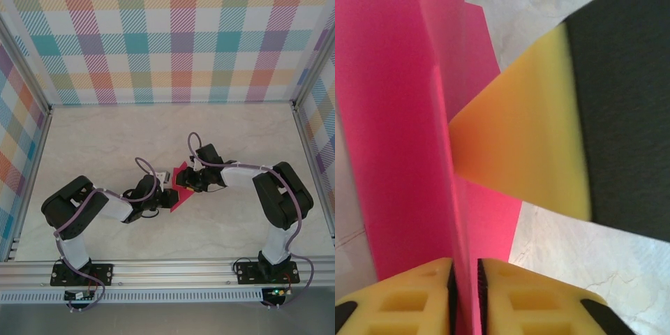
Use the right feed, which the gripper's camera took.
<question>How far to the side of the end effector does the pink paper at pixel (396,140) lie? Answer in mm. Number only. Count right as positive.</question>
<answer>-25</answer>
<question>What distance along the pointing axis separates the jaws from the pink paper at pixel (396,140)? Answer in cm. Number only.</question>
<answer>2.2</answer>
